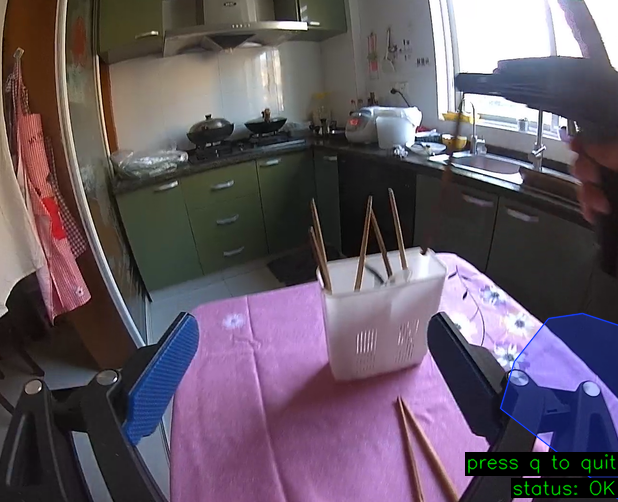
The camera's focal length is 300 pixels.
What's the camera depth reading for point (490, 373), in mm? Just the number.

73

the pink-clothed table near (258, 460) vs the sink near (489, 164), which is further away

sink

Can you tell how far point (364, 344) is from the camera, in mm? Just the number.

340

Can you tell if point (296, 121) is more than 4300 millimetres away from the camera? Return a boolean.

false

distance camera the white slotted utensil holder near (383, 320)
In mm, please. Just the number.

324

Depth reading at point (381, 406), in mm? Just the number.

334

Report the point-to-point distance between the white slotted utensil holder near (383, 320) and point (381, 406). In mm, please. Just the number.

120

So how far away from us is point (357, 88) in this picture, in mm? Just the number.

1950

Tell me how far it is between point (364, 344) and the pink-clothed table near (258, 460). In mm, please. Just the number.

192

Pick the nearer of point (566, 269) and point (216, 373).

point (216, 373)

